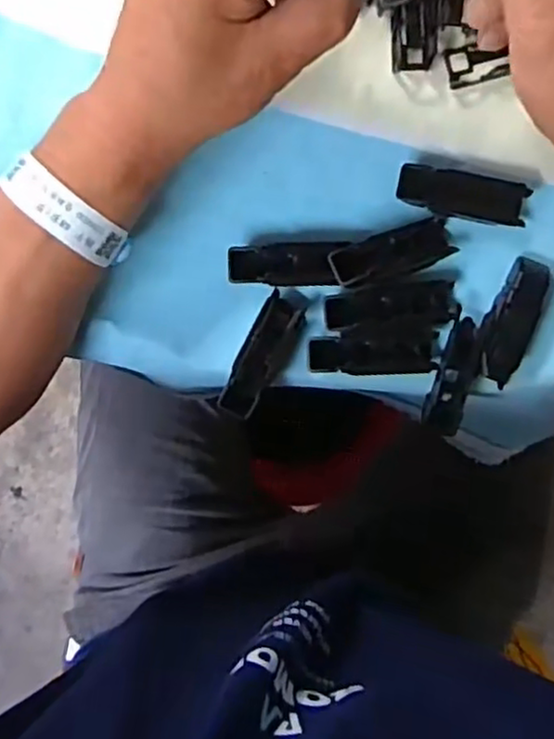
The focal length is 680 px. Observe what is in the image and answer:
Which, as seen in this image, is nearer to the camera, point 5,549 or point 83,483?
point 83,483

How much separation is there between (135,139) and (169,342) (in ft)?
0.367

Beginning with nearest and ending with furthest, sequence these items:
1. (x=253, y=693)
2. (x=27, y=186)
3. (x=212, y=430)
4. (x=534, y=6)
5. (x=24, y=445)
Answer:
(x=534, y=6) → (x=27, y=186) → (x=253, y=693) → (x=212, y=430) → (x=24, y=445)

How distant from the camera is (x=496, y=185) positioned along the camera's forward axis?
0.347 m

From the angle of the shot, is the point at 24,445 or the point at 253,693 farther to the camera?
the point at 24,445

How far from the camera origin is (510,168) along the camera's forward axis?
356 mm

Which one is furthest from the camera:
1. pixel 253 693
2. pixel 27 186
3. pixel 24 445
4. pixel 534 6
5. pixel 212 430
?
pixel 24 445

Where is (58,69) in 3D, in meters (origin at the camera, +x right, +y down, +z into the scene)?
(-0.117, -0.160, 0.356)

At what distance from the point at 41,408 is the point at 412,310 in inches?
38.49

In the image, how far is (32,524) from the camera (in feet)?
3.948

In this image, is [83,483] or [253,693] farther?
[83,483]

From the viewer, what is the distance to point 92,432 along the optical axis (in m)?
0.624

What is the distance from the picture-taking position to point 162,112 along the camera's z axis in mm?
276

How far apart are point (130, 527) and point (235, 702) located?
315 mm

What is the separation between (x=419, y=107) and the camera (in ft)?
1.164

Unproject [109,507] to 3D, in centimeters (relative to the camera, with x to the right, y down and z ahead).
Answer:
(-15.3, 12.6, 61.9)

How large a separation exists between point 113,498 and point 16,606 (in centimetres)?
74.2

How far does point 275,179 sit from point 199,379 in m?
0.114

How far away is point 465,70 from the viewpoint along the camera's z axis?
34.2cm

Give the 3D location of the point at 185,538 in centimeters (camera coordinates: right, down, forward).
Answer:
(-8.3, 15.2, 61.5)

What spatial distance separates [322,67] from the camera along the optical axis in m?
0.349

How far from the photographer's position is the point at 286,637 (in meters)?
0.377

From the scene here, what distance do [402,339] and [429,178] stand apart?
0.083m
